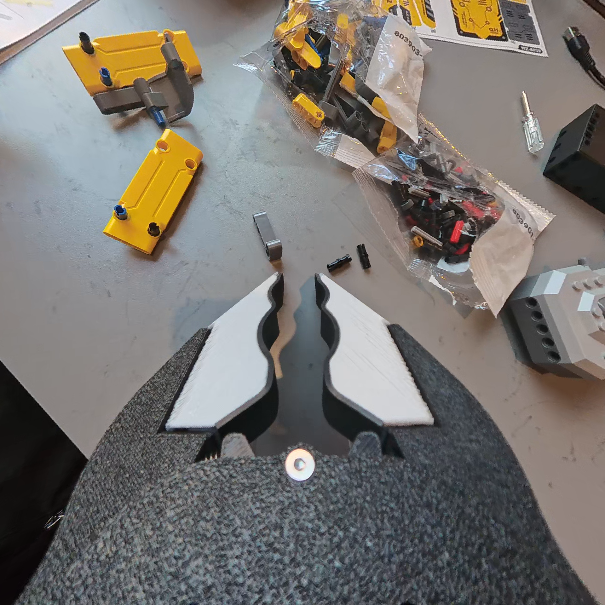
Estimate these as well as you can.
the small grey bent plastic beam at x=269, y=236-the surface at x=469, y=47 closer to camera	the small grey bent plastic beam at x=269, y=236
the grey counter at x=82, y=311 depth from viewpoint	5.3 in
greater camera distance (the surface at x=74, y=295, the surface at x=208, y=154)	the surface at x=208, y=154
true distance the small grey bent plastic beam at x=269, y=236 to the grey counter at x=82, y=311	4.3 in
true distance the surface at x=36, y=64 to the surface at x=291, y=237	7.8 in
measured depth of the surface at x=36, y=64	6.4 in
